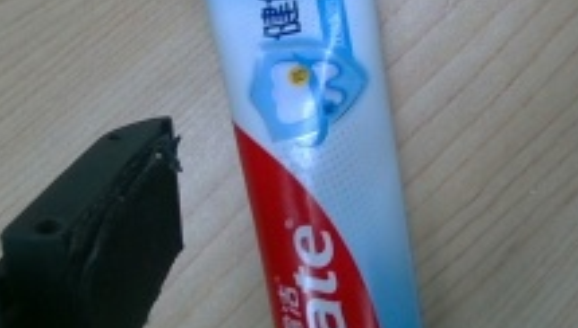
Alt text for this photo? Toothpaste tube beside black gripper
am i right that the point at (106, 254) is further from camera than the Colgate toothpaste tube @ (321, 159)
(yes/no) No
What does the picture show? A red, white and blue tube lies on a light wood-grain surface with a black gripper part at the left.
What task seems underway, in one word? Grasping
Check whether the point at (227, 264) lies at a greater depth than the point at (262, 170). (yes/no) Yes
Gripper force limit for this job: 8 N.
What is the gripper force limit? The gripper force limit is 8 N.
